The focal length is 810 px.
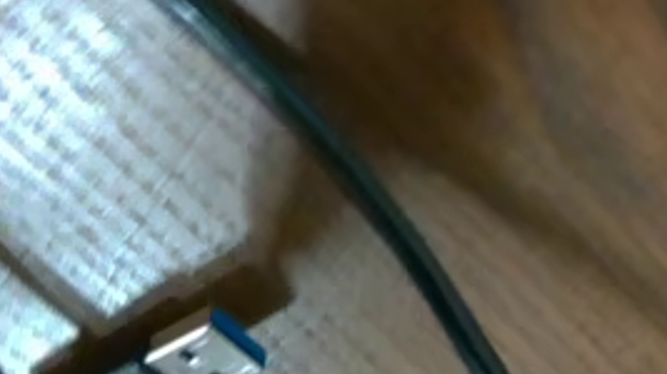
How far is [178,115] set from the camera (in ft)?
0.365

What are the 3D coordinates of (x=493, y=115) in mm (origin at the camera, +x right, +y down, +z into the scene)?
(22, -9, 109)

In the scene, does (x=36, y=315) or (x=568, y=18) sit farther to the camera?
(x=36, y=315)

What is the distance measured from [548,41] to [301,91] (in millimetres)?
33

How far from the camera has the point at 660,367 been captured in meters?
0.123

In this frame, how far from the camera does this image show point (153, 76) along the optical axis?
0.359 feet

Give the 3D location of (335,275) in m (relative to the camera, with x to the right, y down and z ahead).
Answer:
(0.001, 0.013, 0.119)

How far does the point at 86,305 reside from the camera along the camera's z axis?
0.124m

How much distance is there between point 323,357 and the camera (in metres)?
0.125

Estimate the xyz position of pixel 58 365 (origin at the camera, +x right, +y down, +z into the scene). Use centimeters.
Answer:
(-4.2, 2.8, 12.8)

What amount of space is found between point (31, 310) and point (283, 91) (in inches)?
2.04

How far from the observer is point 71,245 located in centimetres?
12.0

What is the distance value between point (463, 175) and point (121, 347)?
5.9 centimetres

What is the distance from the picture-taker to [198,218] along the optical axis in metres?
0.117

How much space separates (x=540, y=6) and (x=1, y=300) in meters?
0.088

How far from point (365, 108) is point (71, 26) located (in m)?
0.038

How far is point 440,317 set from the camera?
121mm

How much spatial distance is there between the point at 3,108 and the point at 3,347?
0.039 metres

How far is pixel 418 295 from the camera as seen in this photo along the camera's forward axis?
0.394 feet
